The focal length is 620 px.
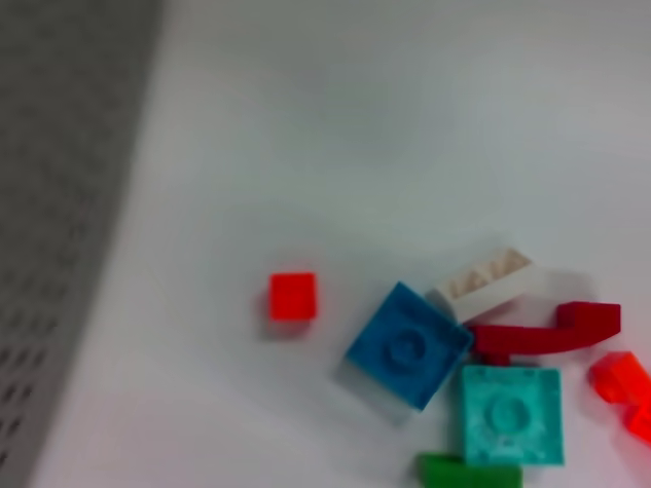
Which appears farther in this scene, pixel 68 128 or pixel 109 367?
pixel 109 367

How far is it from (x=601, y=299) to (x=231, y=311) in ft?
0.424

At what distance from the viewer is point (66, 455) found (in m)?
0.214

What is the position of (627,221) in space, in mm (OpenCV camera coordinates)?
(107, -8, 225)

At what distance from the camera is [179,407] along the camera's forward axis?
21.6 cm

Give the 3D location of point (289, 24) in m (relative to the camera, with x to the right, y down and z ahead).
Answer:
(-0.014, -0.083, 0.237)

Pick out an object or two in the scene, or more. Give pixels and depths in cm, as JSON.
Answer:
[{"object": "bin wall", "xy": [59, 203], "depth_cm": 17.2}]

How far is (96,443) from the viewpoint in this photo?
214 millimetres

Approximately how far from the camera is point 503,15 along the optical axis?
237 mm

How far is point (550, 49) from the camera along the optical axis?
0.235 metres

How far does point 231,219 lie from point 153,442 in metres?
0.082

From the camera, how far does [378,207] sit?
226mm

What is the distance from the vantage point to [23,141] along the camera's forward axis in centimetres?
15.1

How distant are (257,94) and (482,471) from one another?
0.152 metres

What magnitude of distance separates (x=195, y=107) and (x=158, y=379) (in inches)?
3.91

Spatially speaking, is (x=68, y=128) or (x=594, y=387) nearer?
(x=68, y=128)

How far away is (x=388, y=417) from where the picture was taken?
0.708ft
